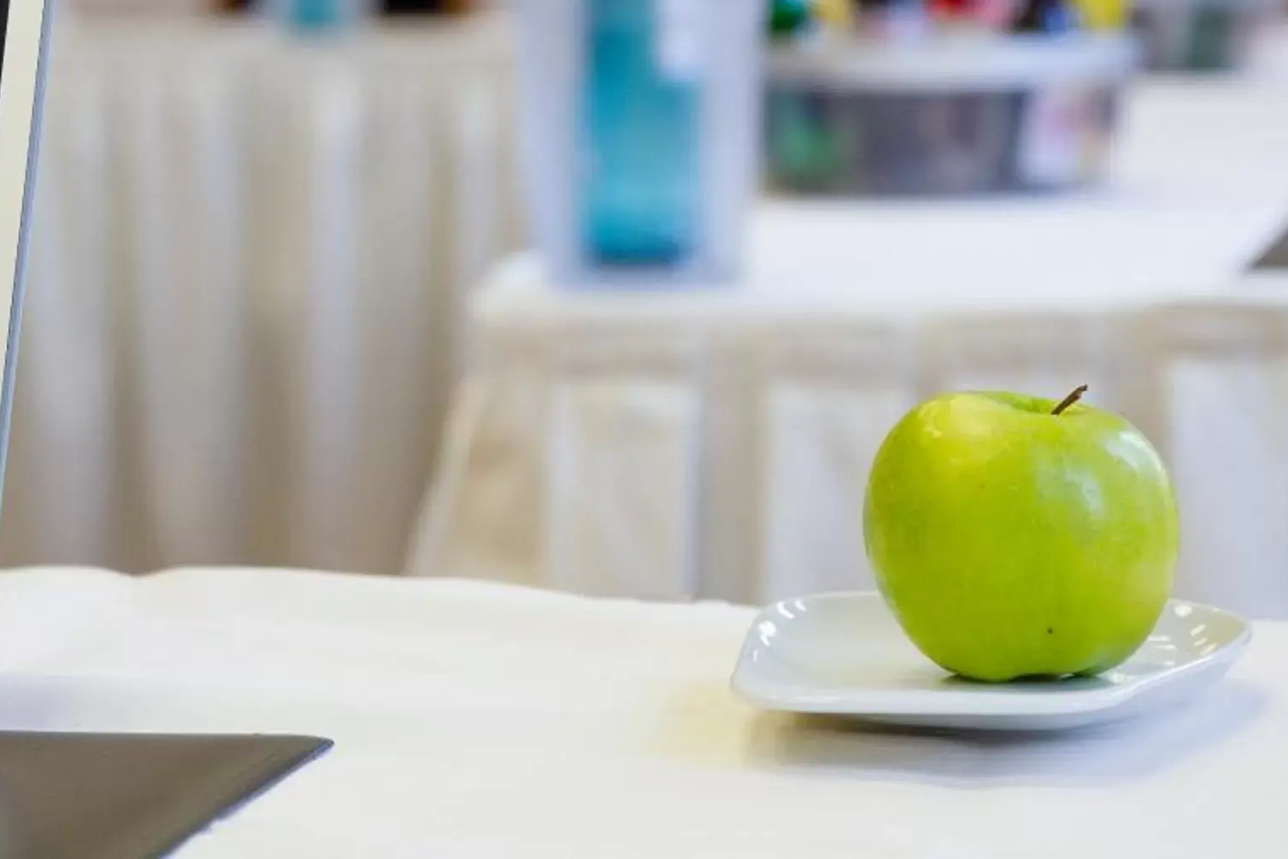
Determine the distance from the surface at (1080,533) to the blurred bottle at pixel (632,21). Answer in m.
Roughly 0.75 meters in a straight line.
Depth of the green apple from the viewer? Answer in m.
About 1.17 meters.
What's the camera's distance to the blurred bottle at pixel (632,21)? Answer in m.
1.90 meters, roughly.
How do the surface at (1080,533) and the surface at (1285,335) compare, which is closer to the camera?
The surface at (1080,533), I think.
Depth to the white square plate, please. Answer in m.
Roughly 1.15 meters.
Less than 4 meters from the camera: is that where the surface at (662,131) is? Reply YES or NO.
YES
